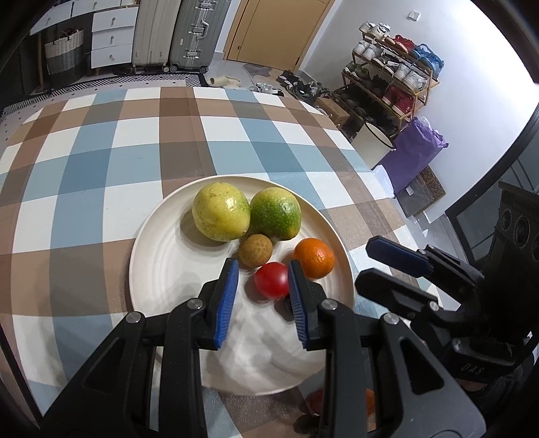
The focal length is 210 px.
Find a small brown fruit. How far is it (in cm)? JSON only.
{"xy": [255, 250], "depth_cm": 19.2}
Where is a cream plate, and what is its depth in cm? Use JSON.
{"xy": [162, 270], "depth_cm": 17.0}
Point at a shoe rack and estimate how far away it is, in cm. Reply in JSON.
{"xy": [391, 88], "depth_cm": 119.2}
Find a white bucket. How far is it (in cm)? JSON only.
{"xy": [372, 140], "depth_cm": 121.9}
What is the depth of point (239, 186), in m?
0.239
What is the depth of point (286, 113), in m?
0.448
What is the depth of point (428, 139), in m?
1.022
